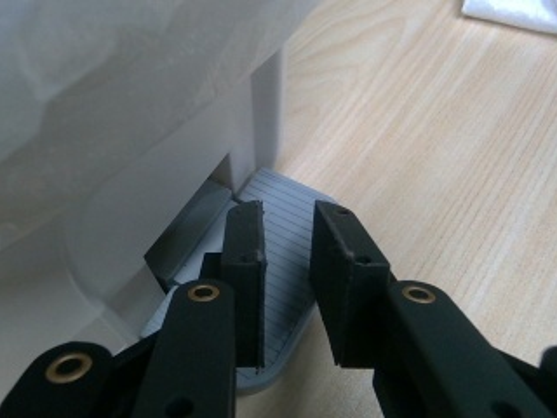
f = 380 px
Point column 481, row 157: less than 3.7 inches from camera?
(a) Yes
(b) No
(b)
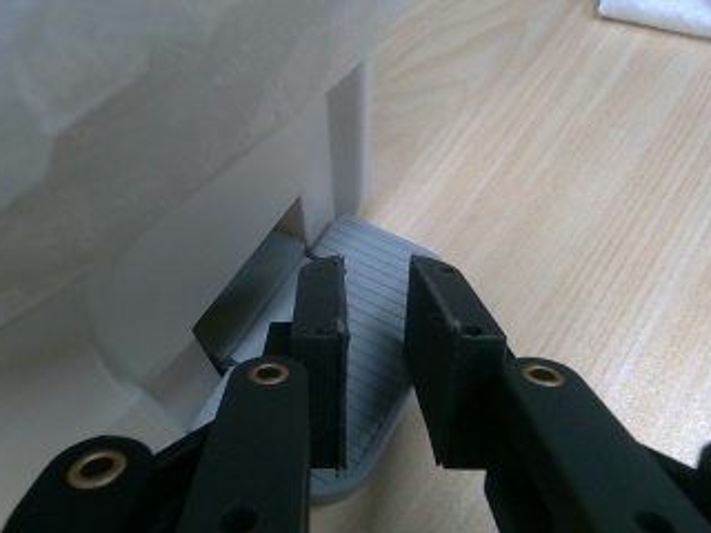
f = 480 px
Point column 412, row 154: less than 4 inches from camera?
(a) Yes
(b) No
(b)
